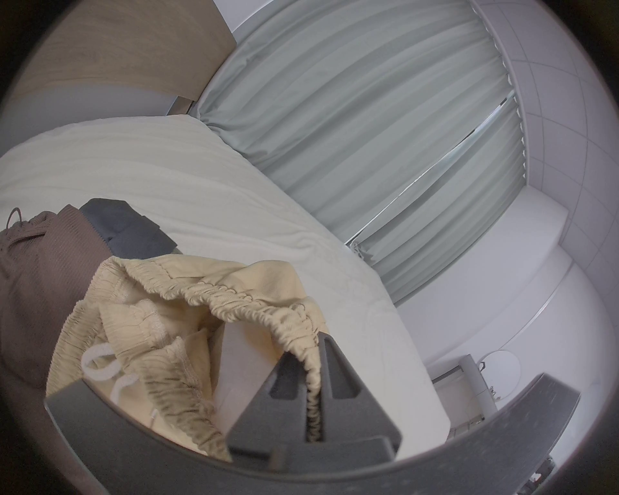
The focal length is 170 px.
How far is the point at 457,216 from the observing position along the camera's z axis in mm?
1344

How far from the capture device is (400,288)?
71.70 inches

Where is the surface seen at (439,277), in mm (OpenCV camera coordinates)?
(1670, 383, 1802)

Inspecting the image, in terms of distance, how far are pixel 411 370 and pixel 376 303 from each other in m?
0.411

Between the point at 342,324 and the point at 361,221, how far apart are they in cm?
96.3

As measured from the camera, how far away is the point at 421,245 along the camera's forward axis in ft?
4.857

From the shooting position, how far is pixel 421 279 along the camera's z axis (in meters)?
1.785

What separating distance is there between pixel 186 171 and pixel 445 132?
5.234ft

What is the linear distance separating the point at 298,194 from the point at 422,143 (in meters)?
0.969

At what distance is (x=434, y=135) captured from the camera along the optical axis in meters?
0.893

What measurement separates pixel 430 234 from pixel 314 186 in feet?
4.081

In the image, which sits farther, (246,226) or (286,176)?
(286,176)

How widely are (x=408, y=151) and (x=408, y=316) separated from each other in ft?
6.316

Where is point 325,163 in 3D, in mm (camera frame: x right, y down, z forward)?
(101, -532, 982)

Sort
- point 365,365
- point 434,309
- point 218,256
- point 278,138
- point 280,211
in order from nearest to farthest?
point 218,256, point 365,365, point 280,211, point 278,138, point 434,309

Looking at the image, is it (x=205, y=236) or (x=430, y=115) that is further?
(x=430, y=115)

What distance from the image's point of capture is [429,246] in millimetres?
1531

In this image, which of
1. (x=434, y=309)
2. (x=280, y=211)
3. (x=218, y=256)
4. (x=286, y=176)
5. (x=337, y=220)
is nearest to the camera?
(x=218, y=256)

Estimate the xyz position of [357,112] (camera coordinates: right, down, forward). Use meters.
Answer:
(0.282, -0.802, 0.801)

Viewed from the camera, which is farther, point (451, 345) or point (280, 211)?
point (451, 345)

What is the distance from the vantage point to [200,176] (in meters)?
0.404

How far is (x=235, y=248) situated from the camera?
1.124ft

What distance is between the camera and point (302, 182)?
1047mm
